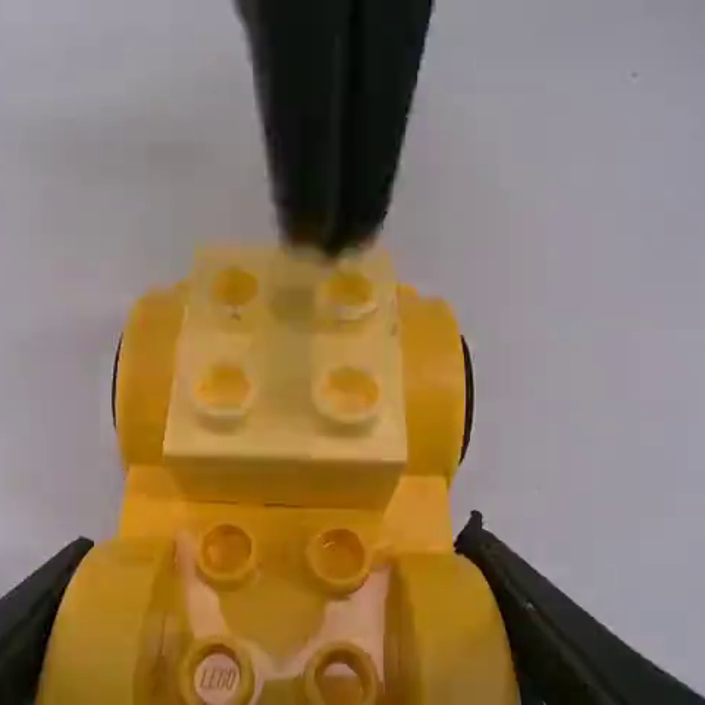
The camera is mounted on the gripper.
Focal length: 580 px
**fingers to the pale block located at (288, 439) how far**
0.032 m

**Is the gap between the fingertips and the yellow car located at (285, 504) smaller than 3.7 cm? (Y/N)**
Y

